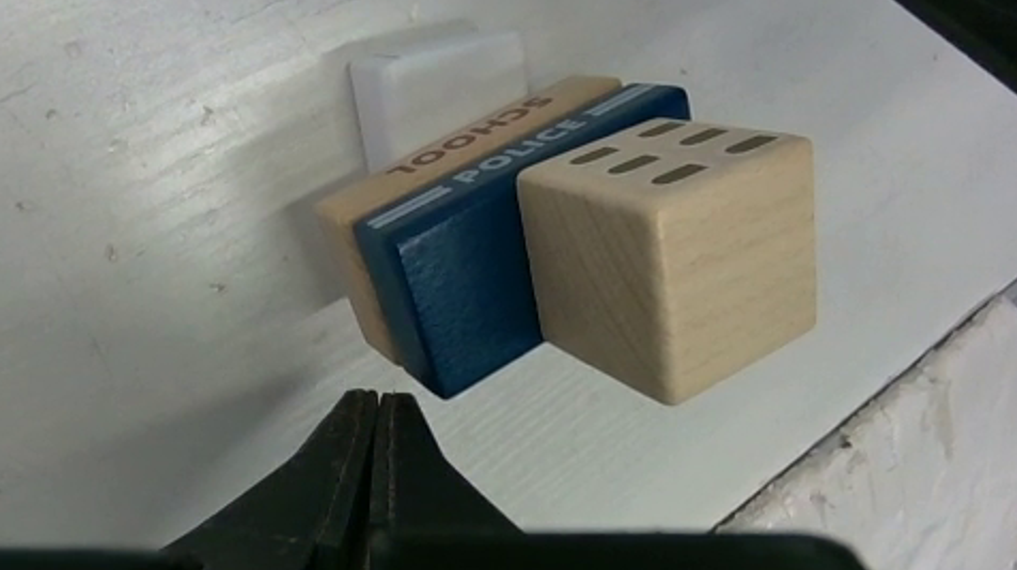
**Question:** Along the image's horizontal, which way should someone push the beige cube @ 671,231 to move it toward the blue block marked POLICE, left or right?
**Answer:** left

**Question:** To pass between the beige cube @ 671,231 and the white block @ 419,92 without going around either, which side of the beige cube @ 671,231 should the fingers skim past, left or right?
**Answer:** left

**Question:** Measuring distance in pixels from the image's bottom edge, which of the white block @ 419,92 or the blue block marked POLICE is closer?
**Answer:** the blue block marked POLICE

